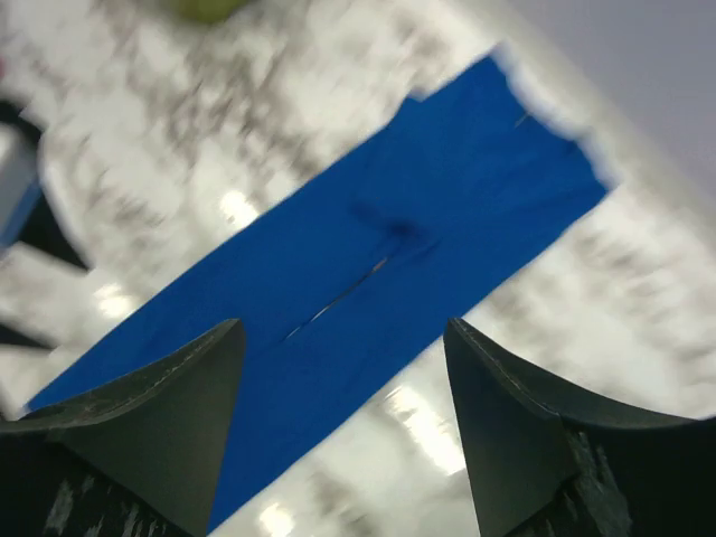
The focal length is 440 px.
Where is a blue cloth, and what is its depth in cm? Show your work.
Location: (463, 189)
Edges: (258, 220), (388, 378)
Apparent size = sqrt((388 - 258)**2 + (378 - 220)**2) = 205 px
Real size ~ 21.9 cm
Distance from the camera = focal length * real size / apparent size = 440 * 21.9 / 205 = 47.0 cm
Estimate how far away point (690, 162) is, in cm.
50.0
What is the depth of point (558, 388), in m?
0.087
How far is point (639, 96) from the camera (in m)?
0.496
